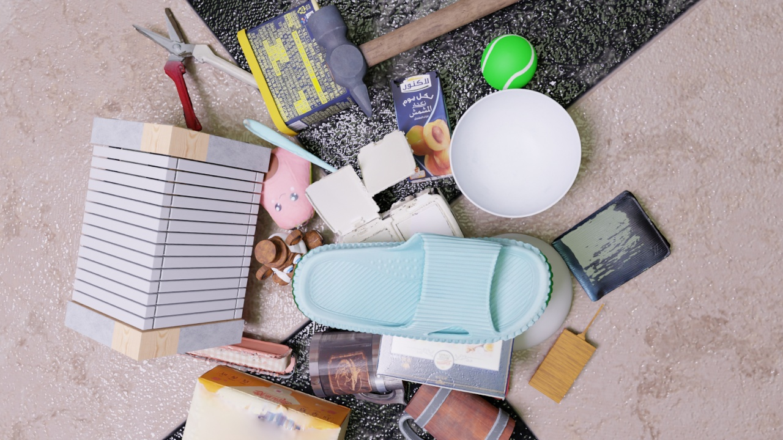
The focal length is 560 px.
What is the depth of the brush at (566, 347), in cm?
68.3
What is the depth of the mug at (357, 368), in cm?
70.2
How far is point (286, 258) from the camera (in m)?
0.657
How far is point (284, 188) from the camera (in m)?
0.692
